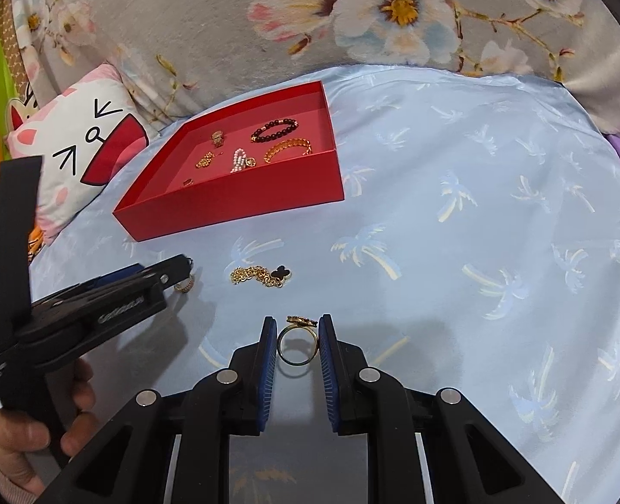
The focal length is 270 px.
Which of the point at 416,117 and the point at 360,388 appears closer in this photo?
the point at 360,388

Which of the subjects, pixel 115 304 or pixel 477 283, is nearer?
pixel 115 304

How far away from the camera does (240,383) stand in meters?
0.073

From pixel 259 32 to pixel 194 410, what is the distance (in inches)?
21.41

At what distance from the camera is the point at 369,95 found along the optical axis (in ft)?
1.119

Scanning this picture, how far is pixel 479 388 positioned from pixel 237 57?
1.945 feet

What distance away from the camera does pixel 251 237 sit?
221 millimetres

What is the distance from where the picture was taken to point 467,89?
0.992 ft

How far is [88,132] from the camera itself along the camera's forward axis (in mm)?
378

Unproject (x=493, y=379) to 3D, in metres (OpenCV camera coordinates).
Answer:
(0.098, 0.066, 0.105)

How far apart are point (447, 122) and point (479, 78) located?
0.234 m

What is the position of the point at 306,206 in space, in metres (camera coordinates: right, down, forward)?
(-0.002, -0.039, 0.231)

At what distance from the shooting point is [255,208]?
0.232 m

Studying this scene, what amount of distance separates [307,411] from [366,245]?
11.7 centimetres

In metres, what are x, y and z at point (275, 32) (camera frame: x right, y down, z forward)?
(-0.057, -0.399, 0.362)

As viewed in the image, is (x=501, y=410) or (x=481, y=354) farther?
(x=481, y=354)

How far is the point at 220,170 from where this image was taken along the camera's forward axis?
321mm

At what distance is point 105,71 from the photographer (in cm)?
40.8

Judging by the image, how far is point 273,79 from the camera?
459 mm

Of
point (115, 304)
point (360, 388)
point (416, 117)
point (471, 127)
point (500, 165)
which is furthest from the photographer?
point (416, 117)

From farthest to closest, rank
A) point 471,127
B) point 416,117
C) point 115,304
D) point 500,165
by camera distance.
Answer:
1. point 416,117
2. point 471,127
3. point 500,165
4. point 115,304

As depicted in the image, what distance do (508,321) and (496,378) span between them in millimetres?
36

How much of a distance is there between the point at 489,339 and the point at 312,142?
0.916ft
